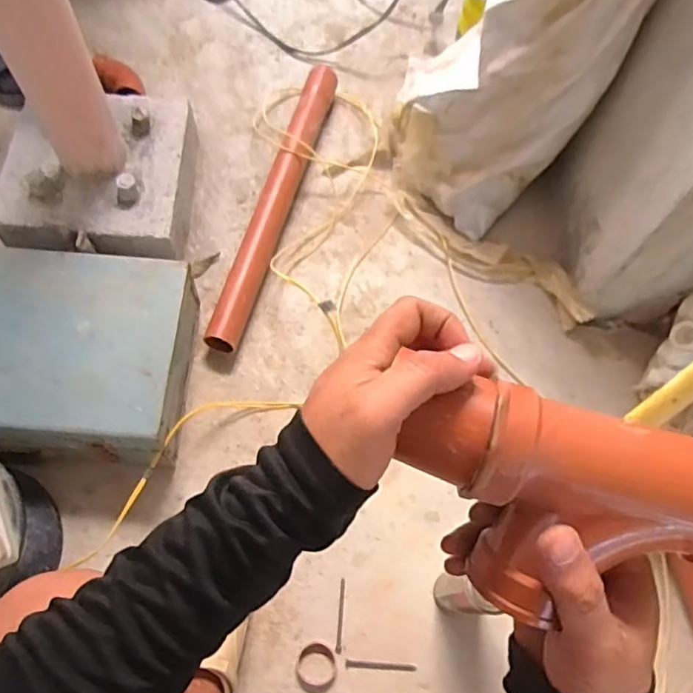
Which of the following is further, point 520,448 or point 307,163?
point 307,163

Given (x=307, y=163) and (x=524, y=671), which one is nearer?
(x=524, y=671)

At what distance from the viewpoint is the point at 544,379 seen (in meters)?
1.003

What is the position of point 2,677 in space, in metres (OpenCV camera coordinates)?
(-0.162, 0.156, 0.232)

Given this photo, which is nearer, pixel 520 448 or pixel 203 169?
pixel 520 448

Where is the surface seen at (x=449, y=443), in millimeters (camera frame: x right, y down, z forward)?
(48, 49, 275)

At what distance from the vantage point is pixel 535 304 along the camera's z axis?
1.065 metres

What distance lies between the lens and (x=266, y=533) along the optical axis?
0.818 feet

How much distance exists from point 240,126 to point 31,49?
0.455m

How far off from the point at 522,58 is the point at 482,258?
0.978 feet

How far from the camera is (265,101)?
47.47 inches

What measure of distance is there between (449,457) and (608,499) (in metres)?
0.074

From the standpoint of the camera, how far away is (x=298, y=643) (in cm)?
76.3

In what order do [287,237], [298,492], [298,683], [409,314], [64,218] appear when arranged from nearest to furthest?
[298,492], [409,314], [298,683], [64,218], [287,237]

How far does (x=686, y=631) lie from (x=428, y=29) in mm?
1232

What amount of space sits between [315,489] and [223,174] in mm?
988

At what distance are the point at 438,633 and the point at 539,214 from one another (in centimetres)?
76.7

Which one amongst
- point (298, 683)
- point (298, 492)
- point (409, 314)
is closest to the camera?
point (298, 492)

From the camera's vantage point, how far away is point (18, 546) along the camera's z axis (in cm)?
66.4

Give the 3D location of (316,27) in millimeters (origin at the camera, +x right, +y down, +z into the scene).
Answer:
(-75, -662, 1319)

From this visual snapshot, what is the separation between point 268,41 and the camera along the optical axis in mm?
1300

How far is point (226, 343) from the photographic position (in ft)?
3.045

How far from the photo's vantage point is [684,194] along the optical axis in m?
0.800
